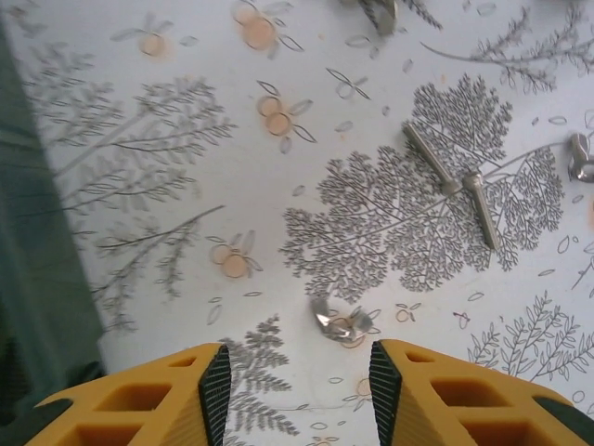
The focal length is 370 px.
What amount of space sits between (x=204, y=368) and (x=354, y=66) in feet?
0.430

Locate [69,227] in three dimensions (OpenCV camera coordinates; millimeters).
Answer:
(-88, 2, 142)

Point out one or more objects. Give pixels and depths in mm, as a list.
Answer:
- shiny wing nut (339,321): 159 mm
- leaf-printed cloth (140,139): 145 mm

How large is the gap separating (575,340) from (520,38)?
0.143 metres

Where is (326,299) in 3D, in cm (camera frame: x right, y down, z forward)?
(1.4, 3.3, 15.8)

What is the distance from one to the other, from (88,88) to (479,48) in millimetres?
164

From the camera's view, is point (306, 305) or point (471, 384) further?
point (306, 305)

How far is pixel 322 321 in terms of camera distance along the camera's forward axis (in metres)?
0.158

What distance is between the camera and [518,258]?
167 mm

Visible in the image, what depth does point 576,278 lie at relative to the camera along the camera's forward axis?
0.171 m

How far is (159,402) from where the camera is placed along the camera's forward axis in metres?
0.072

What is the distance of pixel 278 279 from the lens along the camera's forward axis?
0.155m

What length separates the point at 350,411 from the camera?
0.162 m

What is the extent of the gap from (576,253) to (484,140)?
0.070 m

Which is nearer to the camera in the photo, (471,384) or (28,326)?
(471,384)

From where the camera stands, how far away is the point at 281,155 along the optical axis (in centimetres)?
15.2

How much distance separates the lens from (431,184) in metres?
0.160

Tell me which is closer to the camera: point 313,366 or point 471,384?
point 471,384
